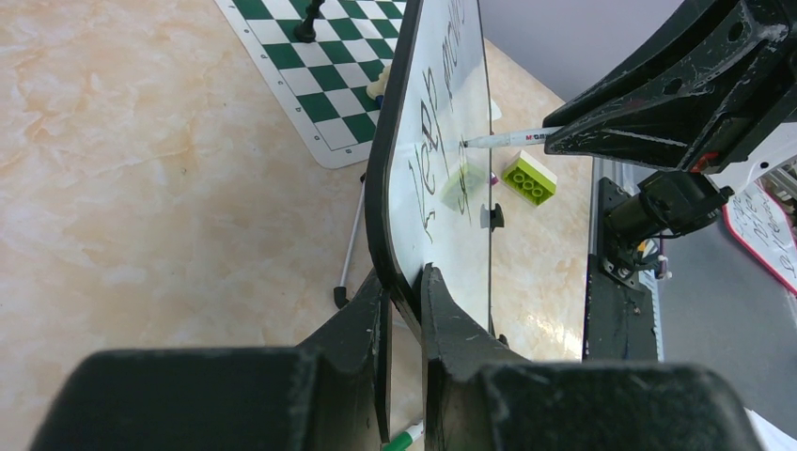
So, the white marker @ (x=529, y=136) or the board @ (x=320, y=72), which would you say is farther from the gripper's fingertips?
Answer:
The board
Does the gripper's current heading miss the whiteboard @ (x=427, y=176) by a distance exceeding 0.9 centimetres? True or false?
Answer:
True
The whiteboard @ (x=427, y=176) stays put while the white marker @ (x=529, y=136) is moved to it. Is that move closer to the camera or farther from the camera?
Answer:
Closer
